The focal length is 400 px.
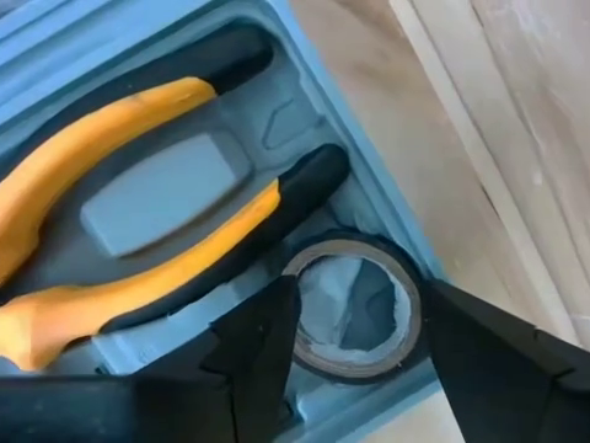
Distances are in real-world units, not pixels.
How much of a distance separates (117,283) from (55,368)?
0.032 m

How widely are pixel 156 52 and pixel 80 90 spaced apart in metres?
0.021

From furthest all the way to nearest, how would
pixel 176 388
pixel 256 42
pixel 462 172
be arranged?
pixel 462 172
pixel 256 42
pixel 176 388

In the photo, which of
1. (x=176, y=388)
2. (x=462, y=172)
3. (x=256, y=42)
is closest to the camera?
(x=176, y=388)

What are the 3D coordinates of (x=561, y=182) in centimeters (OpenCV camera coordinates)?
(9.0, -1.3, 12.6)

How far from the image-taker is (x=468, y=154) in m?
0.127

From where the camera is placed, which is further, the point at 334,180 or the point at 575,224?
the point at 575,224

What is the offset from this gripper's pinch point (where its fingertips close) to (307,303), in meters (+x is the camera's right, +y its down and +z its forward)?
(-0.016, 0.003, 0.003)

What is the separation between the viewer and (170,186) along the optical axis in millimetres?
110

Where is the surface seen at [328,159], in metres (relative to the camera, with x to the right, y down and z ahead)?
(0.009, -0.016, 0.102)

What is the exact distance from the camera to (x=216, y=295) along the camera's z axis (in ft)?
0.357

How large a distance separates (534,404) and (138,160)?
0.340 feet

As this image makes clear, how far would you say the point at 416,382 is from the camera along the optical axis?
0.107 m

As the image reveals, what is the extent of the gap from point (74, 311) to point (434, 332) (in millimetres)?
89

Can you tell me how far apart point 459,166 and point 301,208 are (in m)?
0.060

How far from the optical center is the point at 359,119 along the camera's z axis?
127mm

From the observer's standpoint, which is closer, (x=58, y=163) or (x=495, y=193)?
(x=58, y=163)

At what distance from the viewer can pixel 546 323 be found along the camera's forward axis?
0.130 metres

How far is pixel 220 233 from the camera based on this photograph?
10.4cm

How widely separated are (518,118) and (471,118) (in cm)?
1.6

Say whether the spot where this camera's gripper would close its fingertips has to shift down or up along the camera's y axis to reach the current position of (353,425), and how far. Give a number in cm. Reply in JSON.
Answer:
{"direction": "down", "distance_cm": 3.7}

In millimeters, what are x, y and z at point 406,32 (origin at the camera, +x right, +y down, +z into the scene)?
(36, -60, 124)

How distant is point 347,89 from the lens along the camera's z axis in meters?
0.126

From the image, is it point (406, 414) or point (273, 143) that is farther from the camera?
point (406, 414)

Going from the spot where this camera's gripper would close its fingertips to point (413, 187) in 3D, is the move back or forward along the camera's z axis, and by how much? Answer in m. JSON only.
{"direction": "forward", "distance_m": 0.020}

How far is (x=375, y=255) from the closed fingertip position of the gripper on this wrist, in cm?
1.1

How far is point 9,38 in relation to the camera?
103 millimetres
